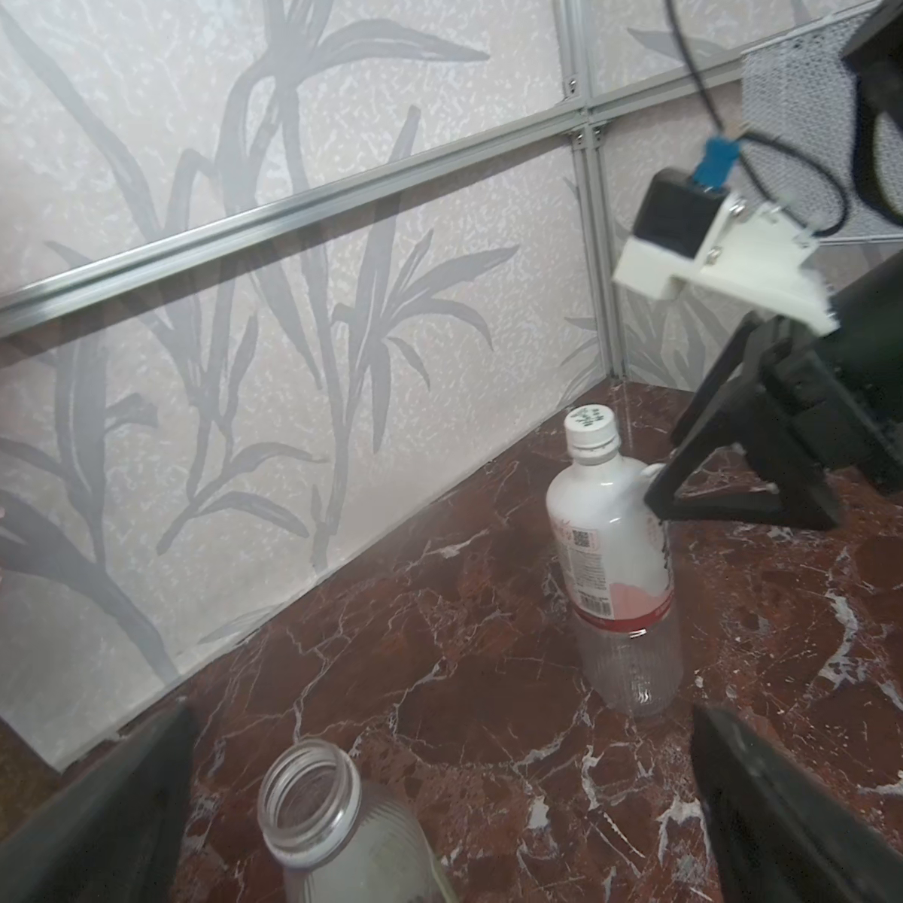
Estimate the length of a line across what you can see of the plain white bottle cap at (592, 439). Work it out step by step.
Physical span: about 3.4 cm
Edges: (587, 404), (596, 462)
Span in the image = sqrt((596 - 587)^2 + (462 - 404)^2) = 59 px
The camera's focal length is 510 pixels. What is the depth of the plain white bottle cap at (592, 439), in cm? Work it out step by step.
Depth = focal length * physical span / span in the image = 510 * 3.4 / 59 = 29.4 cm
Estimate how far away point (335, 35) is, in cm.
55.5
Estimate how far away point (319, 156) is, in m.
0.573
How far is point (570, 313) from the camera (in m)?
0.861
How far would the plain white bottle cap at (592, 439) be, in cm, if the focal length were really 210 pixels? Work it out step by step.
Depth = focal length * physical span / span in the image = 210 * 3.4 / 59 = 12.1 cm
